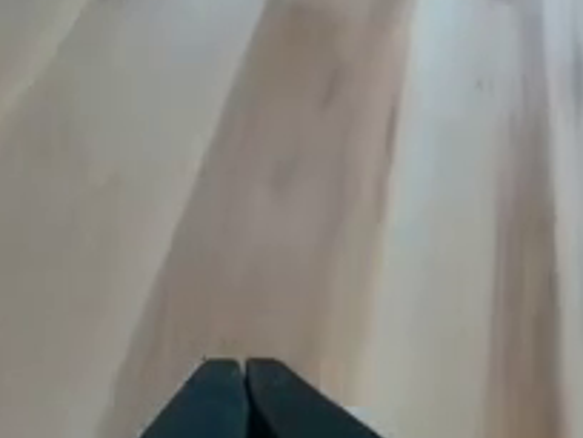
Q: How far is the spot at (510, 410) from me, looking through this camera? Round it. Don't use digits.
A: nineteen centimetres
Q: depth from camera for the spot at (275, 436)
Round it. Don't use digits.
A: eight centimetres
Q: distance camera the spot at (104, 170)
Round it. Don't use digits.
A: twenty centimetres
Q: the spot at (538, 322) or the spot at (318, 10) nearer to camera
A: the spot at (538, 322)
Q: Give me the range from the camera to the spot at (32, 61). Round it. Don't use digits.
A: twenty-two centimetres
